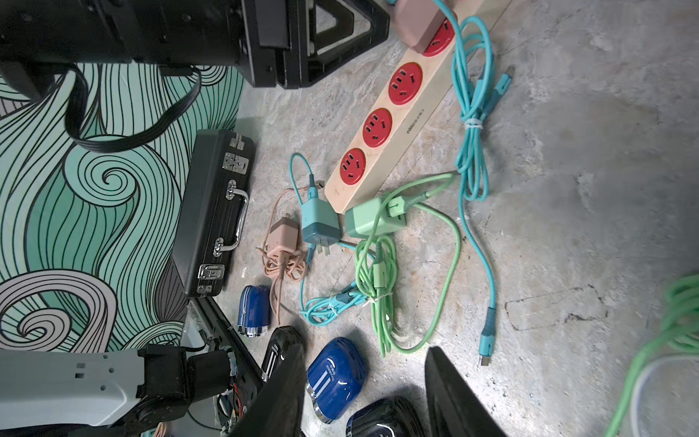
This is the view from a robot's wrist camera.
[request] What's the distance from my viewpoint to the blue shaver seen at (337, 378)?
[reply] 25.2 cm
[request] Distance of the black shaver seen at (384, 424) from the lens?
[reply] 20.8 cm
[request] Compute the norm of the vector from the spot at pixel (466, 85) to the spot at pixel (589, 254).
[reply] 14.1 cm
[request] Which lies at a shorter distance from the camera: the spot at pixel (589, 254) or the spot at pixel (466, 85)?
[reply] the spot at pixel (589, 254)
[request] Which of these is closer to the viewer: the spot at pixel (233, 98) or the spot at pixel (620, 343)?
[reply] the spot at pixel (620, 343)
